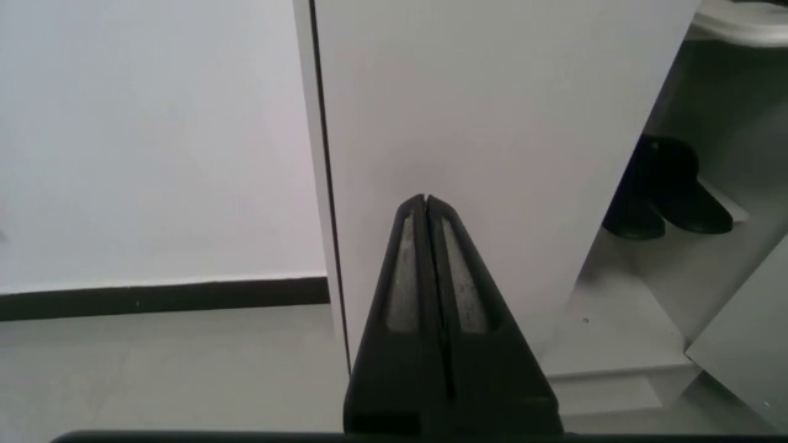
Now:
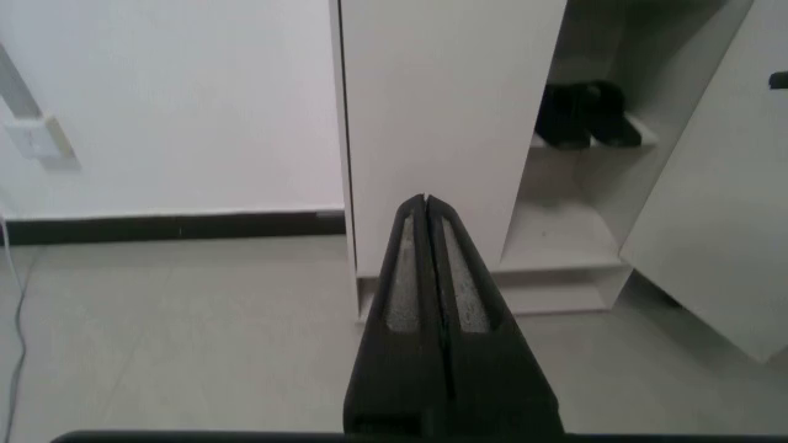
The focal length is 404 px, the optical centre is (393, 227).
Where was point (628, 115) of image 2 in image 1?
[702, 180]
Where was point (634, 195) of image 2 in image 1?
[708, 281]
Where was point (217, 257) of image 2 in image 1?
[181, 337]
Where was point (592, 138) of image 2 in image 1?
[664, 220]
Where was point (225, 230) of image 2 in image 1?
[192, 302]
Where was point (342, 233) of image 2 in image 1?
[334, 302]
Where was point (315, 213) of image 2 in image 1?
[300, 281]
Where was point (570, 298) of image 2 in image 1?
[616, 395]
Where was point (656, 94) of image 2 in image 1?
[747, 157]
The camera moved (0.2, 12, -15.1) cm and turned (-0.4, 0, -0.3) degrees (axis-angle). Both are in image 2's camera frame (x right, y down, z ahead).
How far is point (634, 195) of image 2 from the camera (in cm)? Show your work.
Same point in image 1: (708, 281)
Lens distortion: small
Corrected for the turn = (708, 281) rotated by (0.4, 0, 0.3) degrees = (707, 280)
Shift in y = 280 - 195 = 85 px
Pixels from centre = 280 - 227 = 53 px
Depth = (focal length * move down - pixels from centre * move ahead) / shift = (404 * 12 - 53 * (-15.1)) / 85 = (4848 - (-800.3)) / 85 = 5648.3 / 85 = 66.5 cm
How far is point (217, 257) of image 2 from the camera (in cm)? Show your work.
Same point in image 1: (181, 337)
Lens distortion: small
Corrected for the turn = (181, 337) rotated by (0.4, 0, 0.3) degrees = (181, 333)
Shift in y = 333 - 257 = 76 px
Pixels from centre = 333 - 227 = 106 px
Depth = (focal length * move down - pixels from centre * move ahead) / shift = (404 * 12 - 106 * (-15.1)) / 76 = (4848 - (-1600.6)) / 76 = 6448.6 / 76 = 84.9 cm
